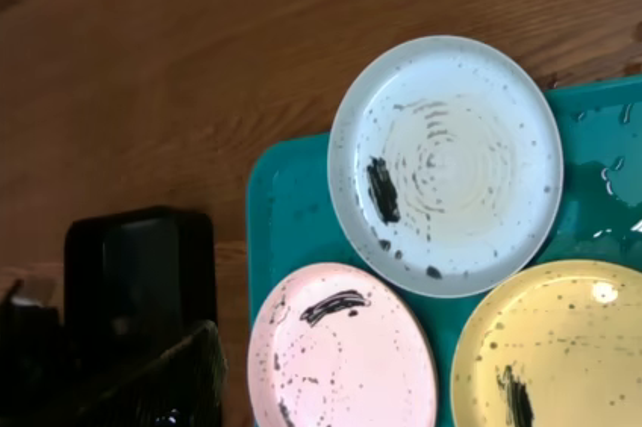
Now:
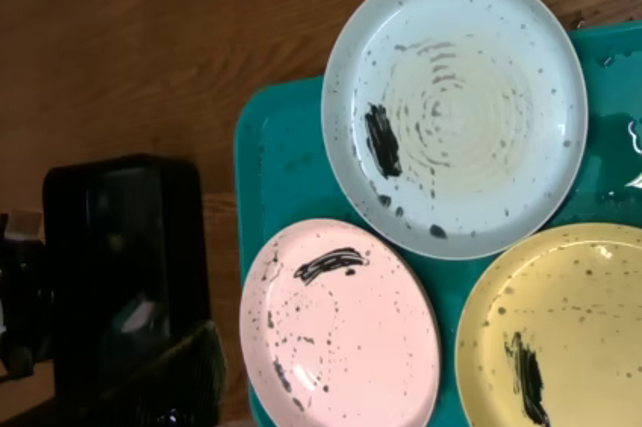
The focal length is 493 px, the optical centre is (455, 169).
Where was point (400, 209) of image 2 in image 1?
[399, 252]
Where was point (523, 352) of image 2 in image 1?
[514, 384]
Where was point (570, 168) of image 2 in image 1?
[549, 211]
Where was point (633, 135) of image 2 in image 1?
[607, 180]
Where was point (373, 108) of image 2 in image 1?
[374, 160]
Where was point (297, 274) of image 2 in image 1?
[303, 317]
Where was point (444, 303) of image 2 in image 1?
[440, 340]
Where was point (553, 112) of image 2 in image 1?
[534, 162]
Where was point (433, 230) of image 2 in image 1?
[429, 271]
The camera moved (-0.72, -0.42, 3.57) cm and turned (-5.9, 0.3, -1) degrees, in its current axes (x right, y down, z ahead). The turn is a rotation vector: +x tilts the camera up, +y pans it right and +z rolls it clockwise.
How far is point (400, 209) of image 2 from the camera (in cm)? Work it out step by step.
Same point in image 1: (399, 252)
Lens distortion: small
Without the rotation = (399, 252) rotated by (5.9, -0.3, 1) degrees = (396, 200)
Shift in y = 200 - 209 = -9 px, too small to triangulate
Estimated depth ≈ 35.4 cm
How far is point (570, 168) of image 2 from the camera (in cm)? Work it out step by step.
Same point in image 1: (549, 211)
Lens distortion: small
Without the rotation = (549, 211) rotated by (5.9, -0.3, 1) degrees = (546, 162)
Shift in x = 546 - 570 = -24 px
Pixels from centre = 546 - 455 = 91 px
Depth = (focal length * move right - pixels from centre * move ahead) / shift = (493 * (-0.72) - 91 * 3.57) / (-24) = (-354.96 - 324.87) / (-24) = -679.83 / (-24) = 28.3 cm
